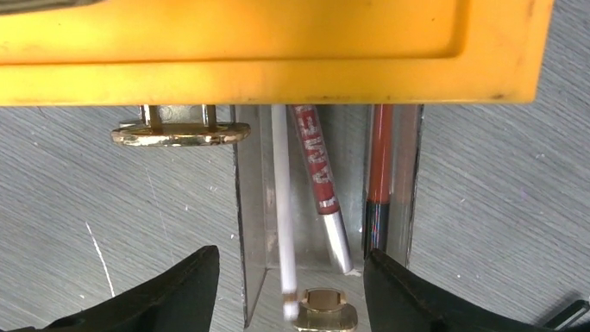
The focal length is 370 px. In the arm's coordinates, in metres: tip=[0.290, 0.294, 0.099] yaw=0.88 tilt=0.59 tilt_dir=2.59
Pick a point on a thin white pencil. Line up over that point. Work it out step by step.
Thin white pencil: at (280, 156)
Going straight down, the gripper lands at: (303, 198)
Gap right in the picture ≈ -0.013 m
Gap up in the picture ≈ 0.027 m
Picture right, in the arm's axes = (cos(yaw), sin(yaw)) = (cos(0.88), sin(0.88)) = (0.637, 0.771)
Picture up, in the arm's axes = (-sin(yaw), cos(yaw)) = (-0.771, 0.637)
Move = gap right × picture right + gap up × picture up = -0.013 × (0.637, 0.771) + 0.027 × (-0.771, 0.637) = (-0.029, 0.007) m
Target = tip + move = (0.290, 0.294) + (-0.029, 0.007) = (0.261, 0.301) m
Distance to move = √((-0.029)² + 0.007²) = 0.030 m
Lined up before the move (within 0.02 m)? 0.030 ≥ 0.02, so no
